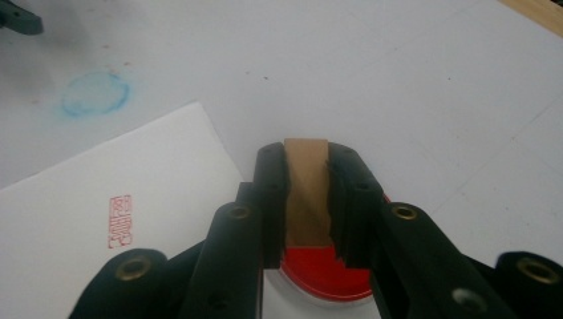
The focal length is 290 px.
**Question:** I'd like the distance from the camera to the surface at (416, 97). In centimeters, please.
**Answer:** 23 cm

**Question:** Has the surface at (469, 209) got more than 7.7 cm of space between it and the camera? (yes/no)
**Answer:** yes

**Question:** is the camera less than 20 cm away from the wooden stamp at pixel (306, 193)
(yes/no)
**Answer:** yes

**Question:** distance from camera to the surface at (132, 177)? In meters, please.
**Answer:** 0.19 m

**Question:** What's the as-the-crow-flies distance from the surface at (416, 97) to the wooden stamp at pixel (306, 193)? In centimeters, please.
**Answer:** 18 cm

